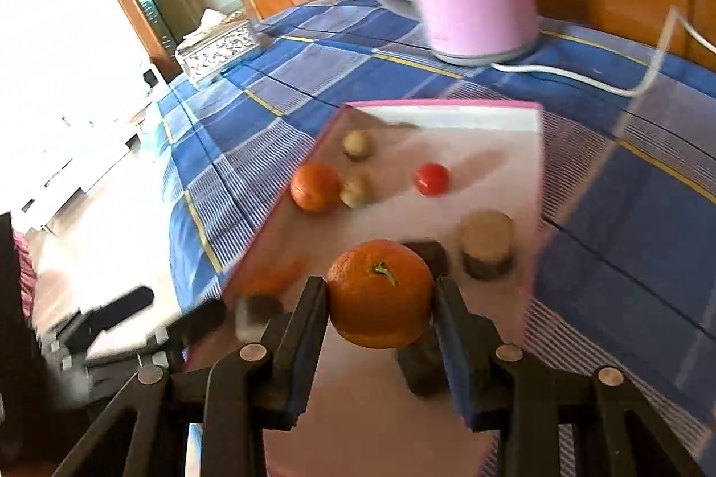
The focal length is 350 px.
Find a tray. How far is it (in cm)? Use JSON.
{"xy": [379, 453], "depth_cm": 14.9}
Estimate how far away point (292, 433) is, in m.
0.166
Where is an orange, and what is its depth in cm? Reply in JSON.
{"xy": [379, 284], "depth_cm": 10.8}
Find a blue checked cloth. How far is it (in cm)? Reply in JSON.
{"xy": [651, 271], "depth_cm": 17.2}
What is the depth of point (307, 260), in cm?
25.2
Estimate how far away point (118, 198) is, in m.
1.722
